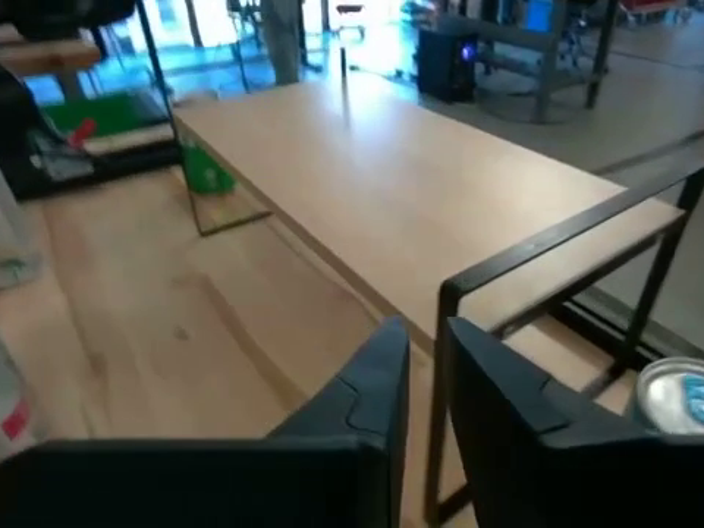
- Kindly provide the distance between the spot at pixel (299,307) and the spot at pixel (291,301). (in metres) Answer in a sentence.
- Between the spot at pixel (299,307) and the spot at pixel (291,301), the distance is 0.011 metres.
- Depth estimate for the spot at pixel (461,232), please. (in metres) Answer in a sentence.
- The spot at pixel (461,232) appears at a camera distance of 0.258 metres.
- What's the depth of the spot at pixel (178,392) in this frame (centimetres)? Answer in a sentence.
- Measured from the camera, the spot at pixel (178,392) is 35.4 centimetres away.
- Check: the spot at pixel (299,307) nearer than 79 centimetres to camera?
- yes
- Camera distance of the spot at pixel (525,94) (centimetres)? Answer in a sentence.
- In camera coordinates, the spot at pixel (525,94) has a depth of 349.5 centimetres.
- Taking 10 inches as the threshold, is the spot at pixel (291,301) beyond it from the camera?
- yes
